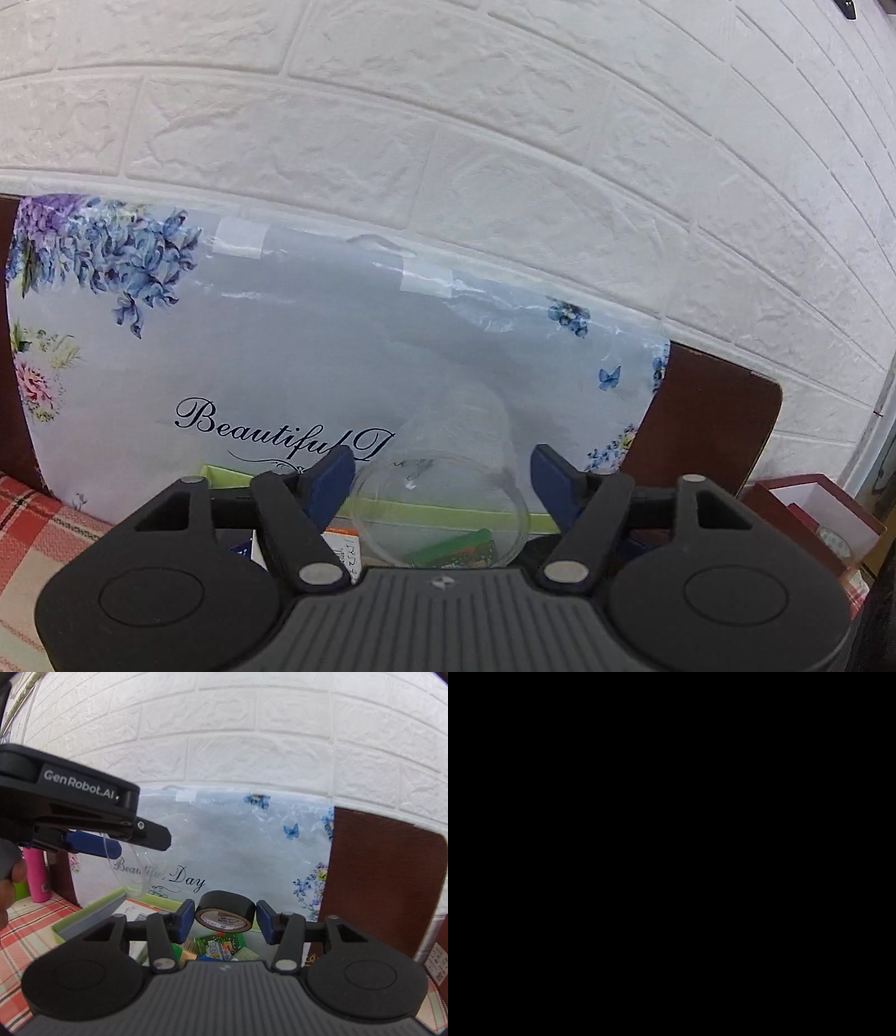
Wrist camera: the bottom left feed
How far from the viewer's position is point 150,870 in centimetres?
29.4

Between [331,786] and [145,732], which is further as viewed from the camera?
[145,732]

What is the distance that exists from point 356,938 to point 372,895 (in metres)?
0.195

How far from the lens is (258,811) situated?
0.234m

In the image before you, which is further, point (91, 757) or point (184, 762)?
point (91, 757)

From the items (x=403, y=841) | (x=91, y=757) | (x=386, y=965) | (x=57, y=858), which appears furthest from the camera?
(x=57, y=858)

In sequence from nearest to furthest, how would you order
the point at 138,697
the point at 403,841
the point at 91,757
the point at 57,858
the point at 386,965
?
the point at 386,965
the point at 403,841
the point at 138,697
the point at 91,757
the point at 57,858

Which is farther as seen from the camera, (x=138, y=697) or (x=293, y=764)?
(x=138, y=697)

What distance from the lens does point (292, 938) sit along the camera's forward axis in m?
0.073

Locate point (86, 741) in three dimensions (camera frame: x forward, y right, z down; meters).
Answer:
(0.316, -0.291, -0.239)

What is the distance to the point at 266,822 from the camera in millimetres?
234

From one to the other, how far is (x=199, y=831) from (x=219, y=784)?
6.7 centimetres

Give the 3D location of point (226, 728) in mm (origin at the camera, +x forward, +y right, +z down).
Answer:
(243, 2, -169)

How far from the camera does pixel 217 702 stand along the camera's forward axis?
236 millimetres

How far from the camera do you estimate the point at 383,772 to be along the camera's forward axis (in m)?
0.195

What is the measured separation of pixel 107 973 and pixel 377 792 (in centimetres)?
30.1

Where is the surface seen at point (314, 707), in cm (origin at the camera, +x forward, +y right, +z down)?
(20.2, 11.6, -19.2)

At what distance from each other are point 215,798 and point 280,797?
0.259ft

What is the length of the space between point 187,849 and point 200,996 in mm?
233

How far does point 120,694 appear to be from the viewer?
27.3cm

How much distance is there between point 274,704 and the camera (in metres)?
0.216

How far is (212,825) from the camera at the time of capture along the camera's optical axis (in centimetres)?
25.3

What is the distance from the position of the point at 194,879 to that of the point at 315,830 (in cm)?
16.5
